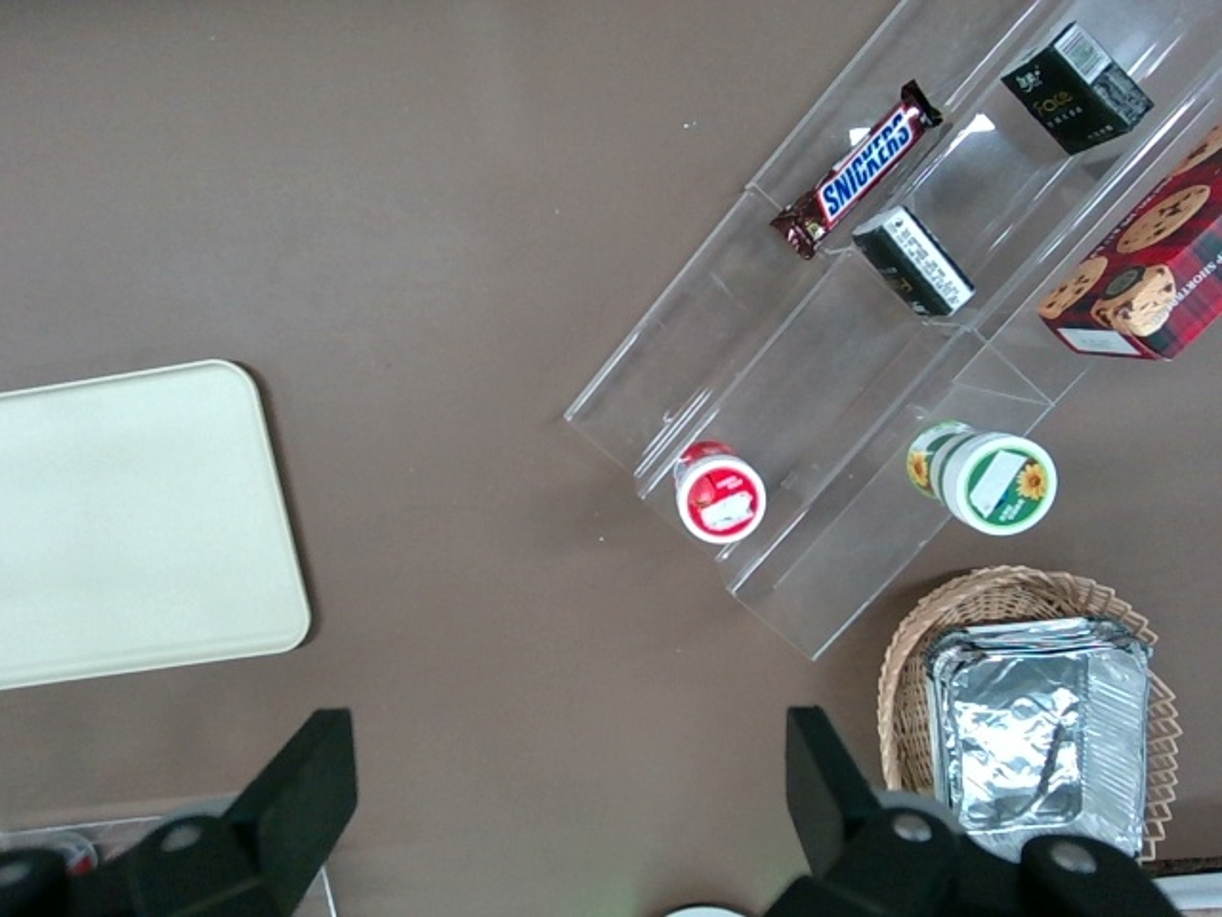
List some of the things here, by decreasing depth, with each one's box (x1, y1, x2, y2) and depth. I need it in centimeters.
1. round wicker basket: [878, 567, 1182, 862], 62.6 cm
2. clear plastic tray: [565, 0, 1222, 657], 60.6 cm
3. chocolate bar: [771, 80, 941, 260], 50.1 cm
4. small black box: [853, 206, 974, 317], 42.6 cm
5. white red container: [674, 441, 766, 544], 41.4 cm
6. white green container: [907, 422, 1058, 535], 39.0 cm

